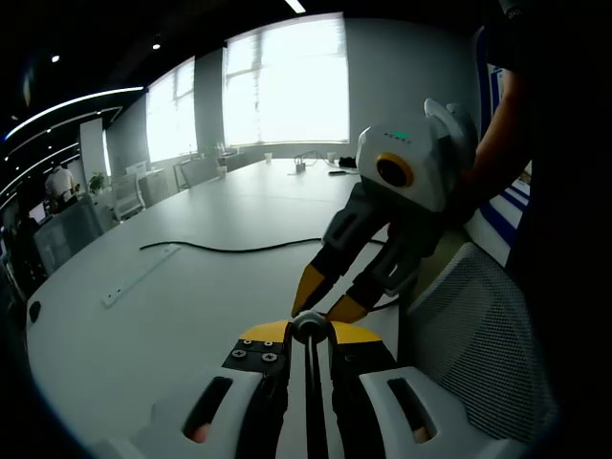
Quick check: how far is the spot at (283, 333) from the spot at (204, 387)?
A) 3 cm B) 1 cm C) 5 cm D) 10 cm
C)
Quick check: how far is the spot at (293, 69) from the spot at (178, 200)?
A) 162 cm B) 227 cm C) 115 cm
B)
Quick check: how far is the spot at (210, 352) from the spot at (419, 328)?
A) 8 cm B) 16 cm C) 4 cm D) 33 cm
D)
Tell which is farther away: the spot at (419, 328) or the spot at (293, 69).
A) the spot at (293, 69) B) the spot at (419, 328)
A)
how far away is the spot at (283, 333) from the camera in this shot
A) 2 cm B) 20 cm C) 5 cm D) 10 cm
D)
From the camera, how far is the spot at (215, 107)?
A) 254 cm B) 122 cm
A)
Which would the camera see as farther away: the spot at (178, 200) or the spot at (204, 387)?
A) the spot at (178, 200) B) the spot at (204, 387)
A)
